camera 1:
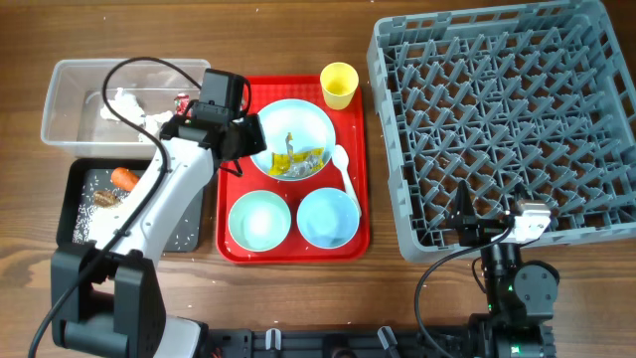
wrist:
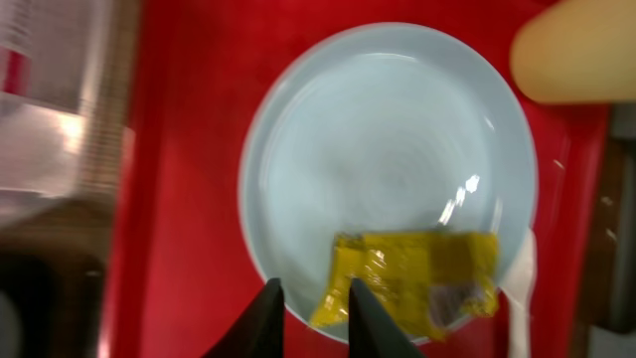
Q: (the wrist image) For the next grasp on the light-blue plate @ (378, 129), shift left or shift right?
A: Right.
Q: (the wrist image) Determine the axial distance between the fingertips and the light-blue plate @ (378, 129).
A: 12.0 cm.
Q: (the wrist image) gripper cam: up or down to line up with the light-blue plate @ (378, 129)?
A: Up.
